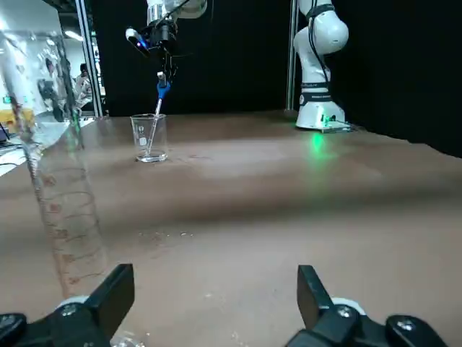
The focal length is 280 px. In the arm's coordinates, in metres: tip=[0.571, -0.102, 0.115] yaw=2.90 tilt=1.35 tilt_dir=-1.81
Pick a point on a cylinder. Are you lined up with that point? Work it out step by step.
Cylinder: at (55, 190)
Going straight down, the gripper lands: below the image
Offset right in the image ≈ -0.086 m
Offset up in the image ≈ 0.009 m
Image right, in the arm's axes = (cos(yaw), sin(yaw)) = (cos(2.90), sin(2.90)) = (-0.971, 0.239)
Image up, in the arm's axes = (-sin(yaw), cos(yaw)) = (-0.239, -0.971)
Move = offset right × image right + offset up × image up = -0.086 × (-0.971, 0.239) + 0.009 × (-0.239, -0.971) = (0.081, -0.029) m
Target = tip + move = (0.571, -0.102) + (0.081, -0.029) = (0.652, -0.131) m
Distance to move = √(0.081² + (-0.029)²) = 0.086 m
Lined up (within 0.02 m)? 0.086 ≥ 0.02, so no
